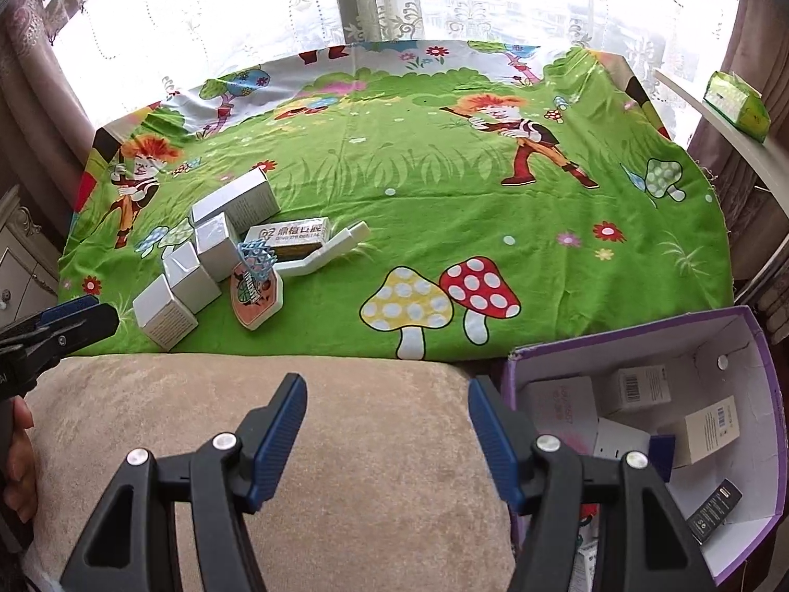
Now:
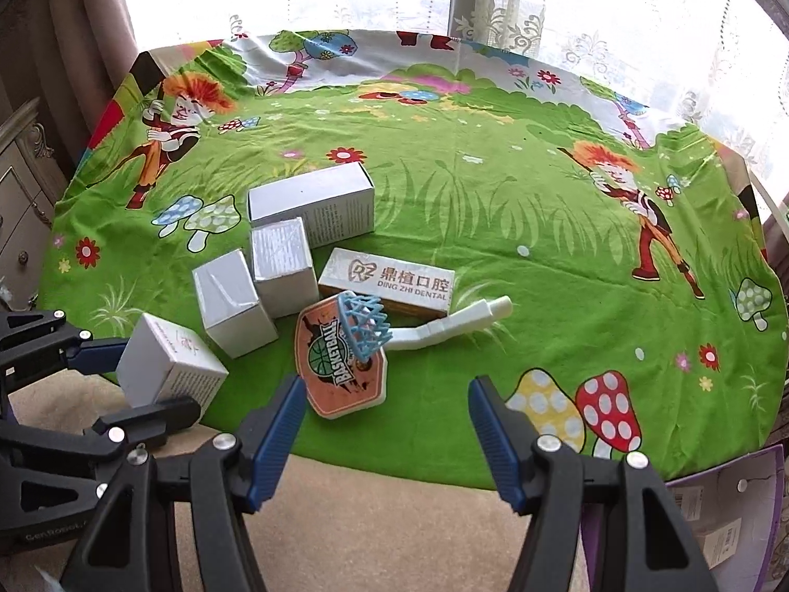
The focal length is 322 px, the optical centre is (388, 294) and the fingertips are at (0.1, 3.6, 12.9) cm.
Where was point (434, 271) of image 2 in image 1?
[313, 221]
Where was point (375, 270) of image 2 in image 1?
[274, 231]
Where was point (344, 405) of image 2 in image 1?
[257, 314]
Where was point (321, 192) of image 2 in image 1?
[235, 193]
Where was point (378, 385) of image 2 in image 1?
[274, 295]
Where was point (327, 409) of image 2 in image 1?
[248, 320]
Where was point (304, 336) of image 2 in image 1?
[235, 283]
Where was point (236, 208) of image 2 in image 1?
[191, 224]
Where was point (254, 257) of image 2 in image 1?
[197, 243]
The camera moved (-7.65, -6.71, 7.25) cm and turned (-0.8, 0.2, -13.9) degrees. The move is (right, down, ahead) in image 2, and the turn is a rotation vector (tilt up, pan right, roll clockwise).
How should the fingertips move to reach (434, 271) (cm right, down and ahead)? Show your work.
Same point in image 1: (313, 221)
Lens distortion: small
Without the rotation = (313, 221) rotated by (0.8, -0.2, 13.9) degrees = (332, 200)
Shift in x = 332 - 434 = -102 px
Pixels from centre = 332 - 388 = -56 px
Depth = (focal length * move right - pixels from centre * move ahead) / shift = (322 * (-7.65) - (-56) * 7.25) / (-102) = (-2463.3 - (-406)) / (-102) = -2057.3 / (-102) = 20.2 cm
Right of the camera = (x - centre x) * depth / focal length = (434 - 388) * 20.2 / 322 = 2.9 cm
Down from the camera = (y - centre y) * depth / focal length = (271 - 294) * 20.2 / 322 = -1.4 cm
Offset = (right, down, depth) - fingertips = (2.9, -1.4, 20.2) - (0.1, 3.6, 12.9) = (2.8, -5.0, 7.3) cm
Is that point where the fingertips would close? no
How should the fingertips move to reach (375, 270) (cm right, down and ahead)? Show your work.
Same point in image 1: (274, 231)
Lens distortion: too large to triangulate
Estimated depth ≈ 19.4 cm
Right of the camera = (x - centre x) * depth / focal length = (375 - 388) * 19.4 / 322 = -0.8 cm
Down from the camera = (y - centre y) * depth / focal length = (270 - 294) * 19.4 / 322 = -1.4 cm
Offset = (right, down, depth) - fingertips = (-0.8, -1.4, 19.4) - (0.1, 3.6, 12.9) = (-0.9, -5.0, 6.5) cm
Is that point where the fingertips would close? no
